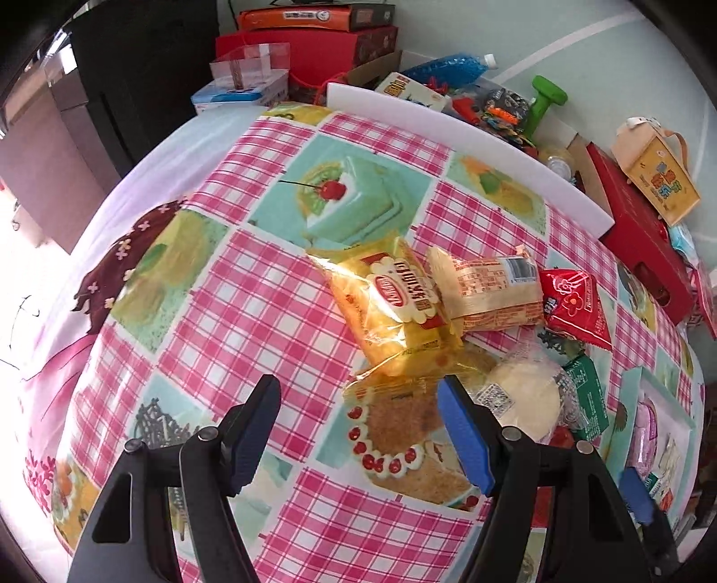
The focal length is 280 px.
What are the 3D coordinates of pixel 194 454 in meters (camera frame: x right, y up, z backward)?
(-0.046, -0.041, -0.060)

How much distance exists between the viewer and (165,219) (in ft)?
0.614

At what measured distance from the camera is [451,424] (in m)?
0.095

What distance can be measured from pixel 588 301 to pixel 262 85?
474 millimetres

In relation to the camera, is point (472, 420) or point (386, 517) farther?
point (386, 517)

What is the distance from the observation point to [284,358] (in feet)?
0.530

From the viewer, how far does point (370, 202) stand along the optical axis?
0.662ft

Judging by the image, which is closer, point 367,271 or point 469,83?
point 367,271

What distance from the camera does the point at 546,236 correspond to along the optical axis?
0.212 m

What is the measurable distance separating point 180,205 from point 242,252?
88mm

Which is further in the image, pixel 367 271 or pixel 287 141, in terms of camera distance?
pixel 287 141

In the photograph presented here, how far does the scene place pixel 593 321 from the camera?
145 millimetres

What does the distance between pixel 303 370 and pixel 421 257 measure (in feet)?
0.373

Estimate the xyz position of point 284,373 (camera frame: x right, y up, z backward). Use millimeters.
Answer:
(-44, -39, -158)

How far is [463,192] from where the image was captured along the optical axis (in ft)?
0.698

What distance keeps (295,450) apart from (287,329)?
7.4 cm

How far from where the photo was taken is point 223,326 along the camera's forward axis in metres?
0.165

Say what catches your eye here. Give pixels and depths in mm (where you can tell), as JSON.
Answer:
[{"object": "round white bun", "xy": [524, 399], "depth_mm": 122}, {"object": "white board", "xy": [471, 135], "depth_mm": 238}, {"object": "green dumbbell", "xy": [545, 101]}, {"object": "yellow cake packet", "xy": [395, 305], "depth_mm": 125}, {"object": "tan wafer pack", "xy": [489, 287], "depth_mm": 149}, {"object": "red packet", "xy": [574, 305], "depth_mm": 146}]
